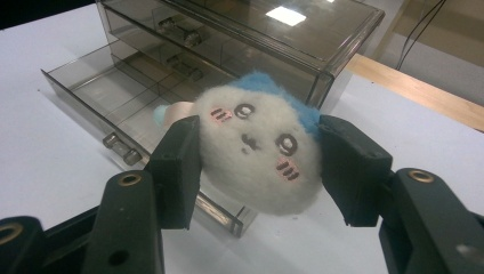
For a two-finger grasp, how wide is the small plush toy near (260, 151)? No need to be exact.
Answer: About 5cm across.
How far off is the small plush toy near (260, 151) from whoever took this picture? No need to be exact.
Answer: About 9cm.
